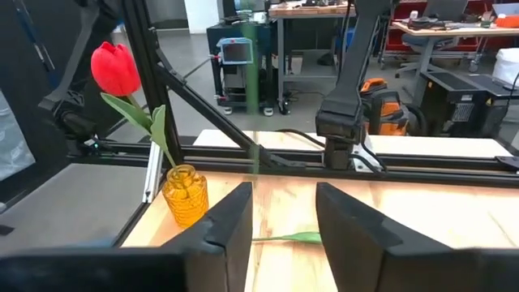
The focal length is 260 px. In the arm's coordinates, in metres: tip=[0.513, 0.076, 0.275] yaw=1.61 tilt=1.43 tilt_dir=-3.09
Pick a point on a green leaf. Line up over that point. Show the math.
Green leaf: pixel (296, 238)
Where the gripper would land: below the image
Gap right in the image ~ 0.024 m
Gap up in the image ~ 0.206 m
Image right, in the arm's axes = (cos(yaw), sin(yaw)) = (cos(1.61), sin(1.61)) = (-0.039, 0.999)
Image up, in the arm's axes = (-sin(yaw), cos(yaw)) = (-0.999, -0.039)
Move = gap right * image right + gap up * image up = 0.024 * (-0.039, 0.999) + 0.206 * (-0.999, -0.039) = (-0.207, 0.016) m
Target = tip + move = (0.513, 0.076) + (-0.207, 0.016) = (0.306, 0.092) m
Length of the move = sqrt((-0.207)**2 + 0.016**2) = 0.208 m
Lined up already (within 0.02 m)? 0.208 >= 0.02, so no
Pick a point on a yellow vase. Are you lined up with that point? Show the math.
Yellow vase: pixel (186, 195)
Where the gripper would land: below the image
Gap right in the image ~ -0.147 m
Gap up in the image ~ 0.243 m
Image right, in the arm's axes = (cos(yaw), sin(yaw)) = (cos(1.61), sin(1.61)) = (-0.039, 0.999)
Image up, in the arm's axes = (-sin(yaw), cos(yaw)) = (-0.999, -0.039)
Move = gap right * image right + gap up * image up = -0.147 * (-0.039, 0.999) + 0.243 * (-0.999, -0.039) = (-0.237, -0.156) m
Target = tip + move = (0.513, 0.076) + (-0.237, -0.156) = (0.276, -0.080) m
Length of the move = sqrt((-0.237)**2 + (-0.156)**2) = 0.284 m
Lined up (within 0.02 m)? 0.284 >= 0.02, so no
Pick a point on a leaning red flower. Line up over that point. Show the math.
Leaning red flower: pixel (115, 69)
Where the gripper would land: below the image
Gap right in the image ~ -0.133 m
Gap up in the image ~ 0.138 m
Image right, in the arm's axes = (cos(yaw), sin(yaw)) = (cos(1.61), sin(1.61)) = (-0.039, 0.999)
Image up, in the arm's axes = (-sin(yaw), cos(yaw)) = (-0.999, -0.039)
Move = gap right * image right + gap up * image up = -0.133 * (-0.039, 0.999) + 0.138 * (-0.999, -0.039) = (-0.133, -0.138) m
Target = tip + move = (0.513, 0.076) + (-0.133, -0.138) = (0.380, -0.062) m
Length of the move = sqrt((-0.133)**2 + (-0.138)**2) = 0.192 m
Lined up already (within 0.02 m)? 0.192 >= 0.02, so no
